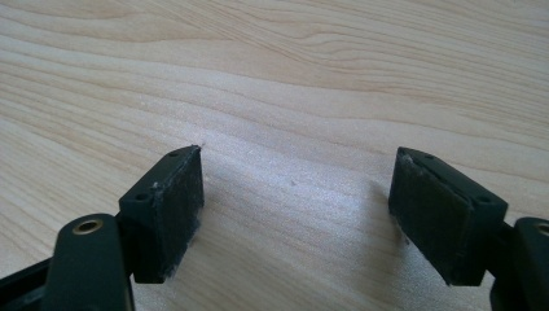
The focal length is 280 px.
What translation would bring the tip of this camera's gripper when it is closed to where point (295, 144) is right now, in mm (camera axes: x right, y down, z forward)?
(0, -11, 3)

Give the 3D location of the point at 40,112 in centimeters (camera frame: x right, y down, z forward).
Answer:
(-10.3, -1.9, 12.4)

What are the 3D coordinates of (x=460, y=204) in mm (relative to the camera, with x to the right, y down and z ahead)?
(41, 11, 61)

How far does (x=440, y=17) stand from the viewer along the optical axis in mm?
152

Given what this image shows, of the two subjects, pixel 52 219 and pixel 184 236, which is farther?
pixel 52 219

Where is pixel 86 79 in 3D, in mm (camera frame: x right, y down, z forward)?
(-89, -36, 133)

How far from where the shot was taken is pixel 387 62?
5.40 inches

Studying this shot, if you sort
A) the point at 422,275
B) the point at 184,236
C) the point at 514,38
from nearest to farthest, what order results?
the point at 184,236
the point at 422,275
the point at 514,38

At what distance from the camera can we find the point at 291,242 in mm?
98

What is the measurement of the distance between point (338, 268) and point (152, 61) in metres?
0.125

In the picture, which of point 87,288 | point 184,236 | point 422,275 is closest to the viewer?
point 87,288

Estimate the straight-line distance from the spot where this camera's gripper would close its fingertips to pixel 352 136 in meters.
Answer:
0.028

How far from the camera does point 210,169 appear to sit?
111mm

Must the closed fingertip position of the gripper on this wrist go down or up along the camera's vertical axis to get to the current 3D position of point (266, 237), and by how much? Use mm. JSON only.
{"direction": "down", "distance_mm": 22}

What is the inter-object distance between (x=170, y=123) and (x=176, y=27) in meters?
0.061

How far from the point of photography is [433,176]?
7.0 cm

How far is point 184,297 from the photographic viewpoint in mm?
90

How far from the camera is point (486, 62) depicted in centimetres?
13.7

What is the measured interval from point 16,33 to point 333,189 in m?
0.181

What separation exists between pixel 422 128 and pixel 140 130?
12.0cm

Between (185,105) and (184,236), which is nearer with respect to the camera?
(184,236)

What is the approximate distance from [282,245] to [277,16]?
0.396ft

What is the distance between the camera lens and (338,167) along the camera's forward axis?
11.1cm

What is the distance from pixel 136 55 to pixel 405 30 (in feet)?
0.457

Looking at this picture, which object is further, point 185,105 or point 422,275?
point 185,105

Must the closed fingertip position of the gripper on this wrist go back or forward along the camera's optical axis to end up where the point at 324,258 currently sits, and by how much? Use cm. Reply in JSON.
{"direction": "back", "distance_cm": 1.7}

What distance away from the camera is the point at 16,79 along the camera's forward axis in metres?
0.133
